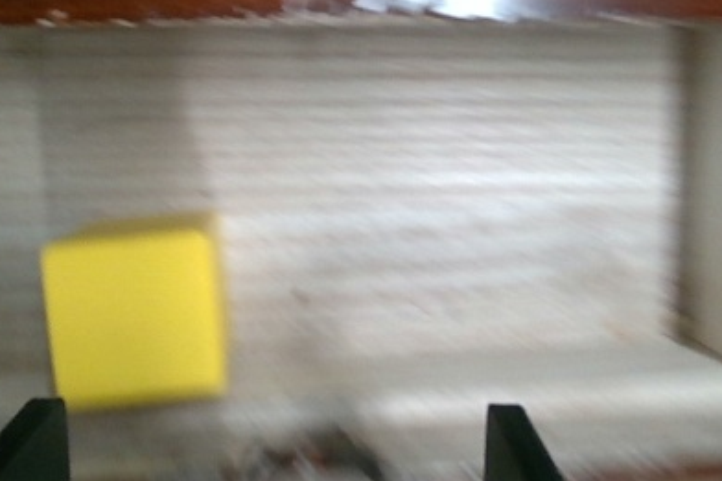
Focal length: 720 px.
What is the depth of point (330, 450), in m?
0.220
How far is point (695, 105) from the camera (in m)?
0.265
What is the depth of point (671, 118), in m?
0.270
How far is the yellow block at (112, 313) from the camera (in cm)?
20.0
